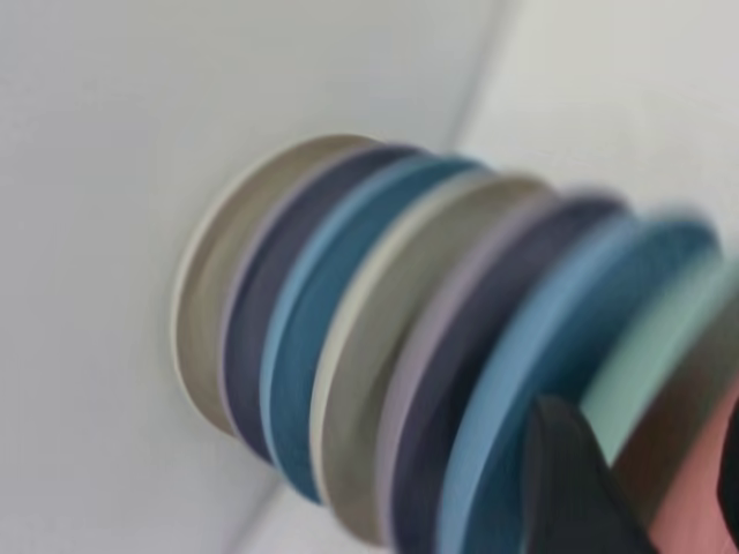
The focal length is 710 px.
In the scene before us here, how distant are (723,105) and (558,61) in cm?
11.7

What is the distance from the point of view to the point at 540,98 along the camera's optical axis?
46.3 centimetres

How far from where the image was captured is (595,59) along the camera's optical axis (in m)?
0.442

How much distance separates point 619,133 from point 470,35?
0.117 metres

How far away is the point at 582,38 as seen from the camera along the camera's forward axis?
45.2 cm

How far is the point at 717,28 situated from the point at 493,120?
145 mm

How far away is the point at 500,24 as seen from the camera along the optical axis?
1.619 feet

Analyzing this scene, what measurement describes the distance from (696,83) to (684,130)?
27 millimetres

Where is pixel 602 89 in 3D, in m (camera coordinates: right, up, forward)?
(0.136, 0.120, 0.434)

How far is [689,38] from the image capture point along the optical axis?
0.401m

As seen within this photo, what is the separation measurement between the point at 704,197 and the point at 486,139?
6.17 inches

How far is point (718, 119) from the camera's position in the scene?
37.8cm

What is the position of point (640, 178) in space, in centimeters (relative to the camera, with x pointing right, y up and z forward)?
(14.7, 6.0, 40.0)

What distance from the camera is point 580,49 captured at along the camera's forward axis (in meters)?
0.452

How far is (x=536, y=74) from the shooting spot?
1.544 ft

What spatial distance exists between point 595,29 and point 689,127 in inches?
3.96

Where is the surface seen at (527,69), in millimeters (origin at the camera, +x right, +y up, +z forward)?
(100, 145, 476)

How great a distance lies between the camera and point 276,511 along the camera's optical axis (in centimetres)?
51.1
